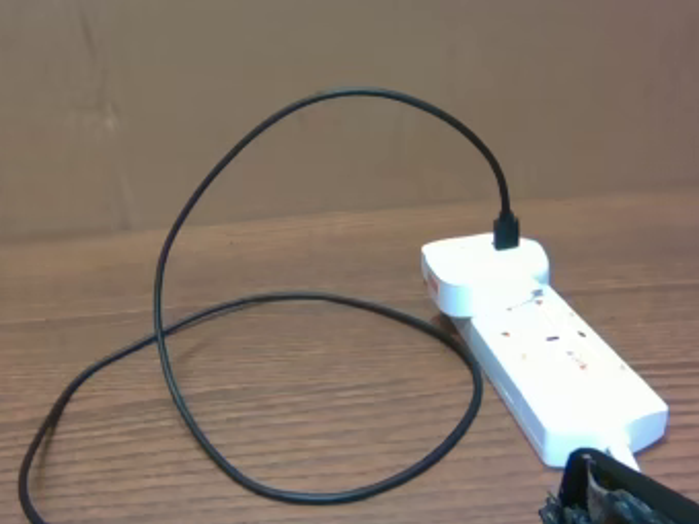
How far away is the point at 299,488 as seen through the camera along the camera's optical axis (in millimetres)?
336

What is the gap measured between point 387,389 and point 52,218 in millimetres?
399

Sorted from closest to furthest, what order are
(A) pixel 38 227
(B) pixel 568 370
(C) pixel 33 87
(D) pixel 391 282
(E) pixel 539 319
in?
1. (B) pixel 568 370
2. (E) pixel 539 319
3. (D) pixel 391 282
4. (C) pixel 33 87
5. (A) pixel 38 227

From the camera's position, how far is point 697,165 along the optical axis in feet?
2.117

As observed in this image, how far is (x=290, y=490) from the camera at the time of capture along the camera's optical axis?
1.096 feet

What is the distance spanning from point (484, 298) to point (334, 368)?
0.099 meters

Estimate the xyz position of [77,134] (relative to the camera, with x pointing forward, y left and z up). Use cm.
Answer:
(58.6, 25.3, 11.9)

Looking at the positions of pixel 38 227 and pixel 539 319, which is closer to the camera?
pixel 539 319

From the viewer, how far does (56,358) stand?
0.441 meters

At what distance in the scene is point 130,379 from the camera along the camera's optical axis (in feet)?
1.370

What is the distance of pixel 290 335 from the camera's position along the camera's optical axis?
0.454 meters

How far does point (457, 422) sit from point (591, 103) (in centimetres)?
35.7

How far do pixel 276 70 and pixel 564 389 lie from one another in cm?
36.0

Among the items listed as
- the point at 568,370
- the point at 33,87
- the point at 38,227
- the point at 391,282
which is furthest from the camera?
the point at 38,227

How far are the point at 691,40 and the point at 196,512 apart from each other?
54.1 cm

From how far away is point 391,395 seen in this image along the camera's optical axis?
397 mm

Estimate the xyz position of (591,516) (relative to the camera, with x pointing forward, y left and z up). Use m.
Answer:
(0.096, -0.031, -0.034)

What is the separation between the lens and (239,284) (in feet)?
1.709

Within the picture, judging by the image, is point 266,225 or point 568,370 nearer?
point 568,370

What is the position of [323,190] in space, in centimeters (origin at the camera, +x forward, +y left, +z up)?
(62.9, 2.6, 6.8)

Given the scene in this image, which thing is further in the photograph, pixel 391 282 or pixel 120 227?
pixel 120 227

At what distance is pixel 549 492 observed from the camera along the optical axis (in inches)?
13.10

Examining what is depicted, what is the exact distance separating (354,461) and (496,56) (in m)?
0.382
